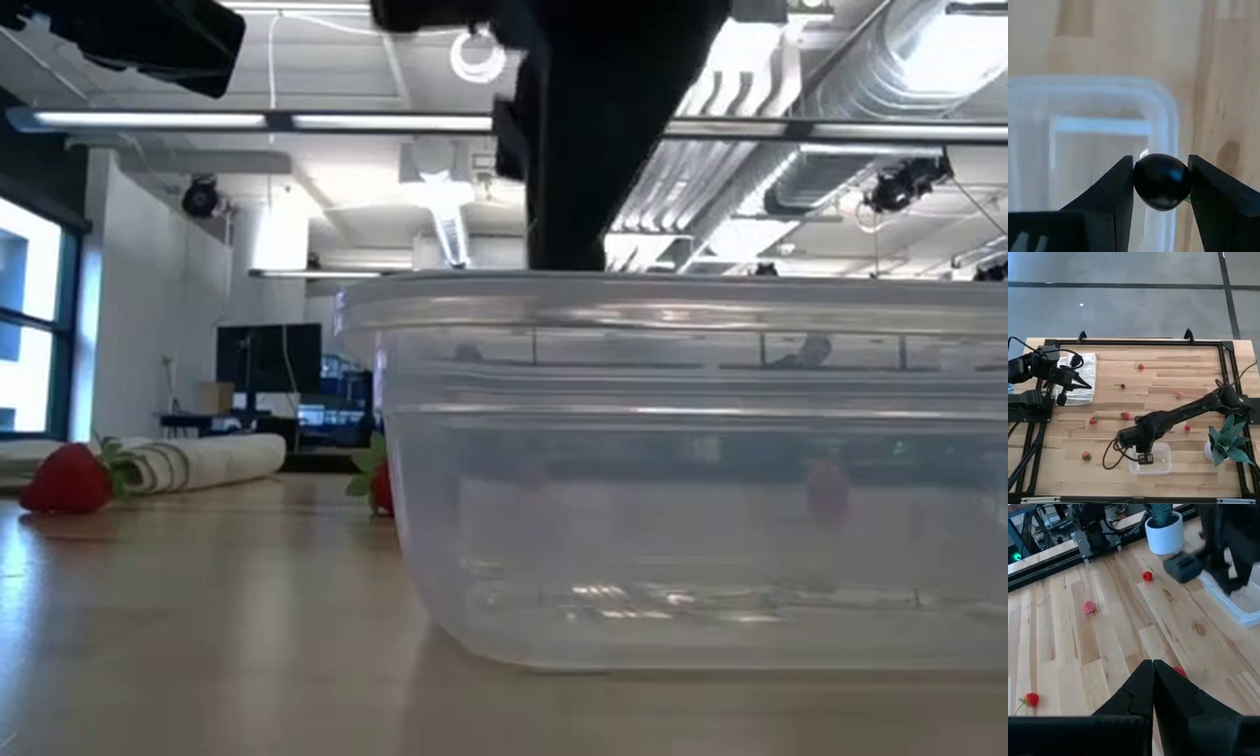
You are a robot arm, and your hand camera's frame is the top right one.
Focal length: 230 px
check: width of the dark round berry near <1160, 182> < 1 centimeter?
No
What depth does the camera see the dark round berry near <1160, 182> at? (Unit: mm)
90 millimeters
